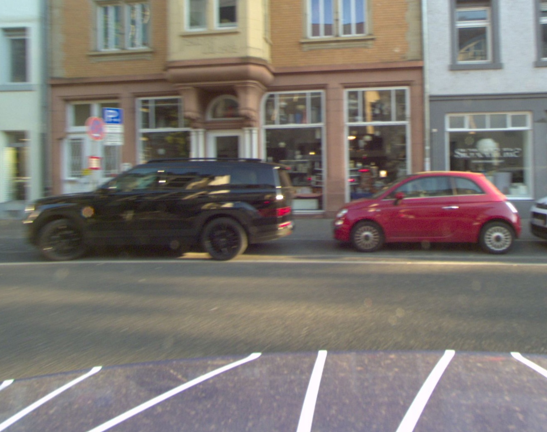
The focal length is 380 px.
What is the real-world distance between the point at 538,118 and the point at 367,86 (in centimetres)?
485

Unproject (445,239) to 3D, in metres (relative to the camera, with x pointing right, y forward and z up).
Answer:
(3.11, 6.49, -0.42)

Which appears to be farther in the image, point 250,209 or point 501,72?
point 501,72

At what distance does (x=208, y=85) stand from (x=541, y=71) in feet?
30.3

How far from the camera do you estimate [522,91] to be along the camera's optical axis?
925cm

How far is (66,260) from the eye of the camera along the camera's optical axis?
7.89 metres

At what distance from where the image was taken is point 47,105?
12776 millimetres

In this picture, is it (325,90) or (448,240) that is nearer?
(448,240)

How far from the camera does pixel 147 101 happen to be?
12102mm

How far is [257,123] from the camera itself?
11.1m

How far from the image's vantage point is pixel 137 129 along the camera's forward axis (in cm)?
1232

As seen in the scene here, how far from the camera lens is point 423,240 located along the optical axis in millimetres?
6566

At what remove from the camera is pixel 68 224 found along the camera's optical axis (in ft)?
22.7

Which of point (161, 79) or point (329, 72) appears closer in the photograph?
point (329, 72)

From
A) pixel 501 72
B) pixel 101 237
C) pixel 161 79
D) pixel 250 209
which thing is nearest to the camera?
pixel 250 209

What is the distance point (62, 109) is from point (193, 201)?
8935 millimetres

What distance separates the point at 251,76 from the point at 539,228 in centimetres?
757

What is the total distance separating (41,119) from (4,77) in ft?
7.27

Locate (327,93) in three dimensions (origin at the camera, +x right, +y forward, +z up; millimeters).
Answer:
(1642, 10586, 3603)

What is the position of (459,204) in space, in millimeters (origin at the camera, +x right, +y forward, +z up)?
(3371, 6382, 202)

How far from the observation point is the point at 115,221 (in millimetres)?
6752

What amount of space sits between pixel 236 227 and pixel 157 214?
1.34 m

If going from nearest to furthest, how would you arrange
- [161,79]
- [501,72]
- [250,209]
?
[250,209] → [501,72] → [161,79]
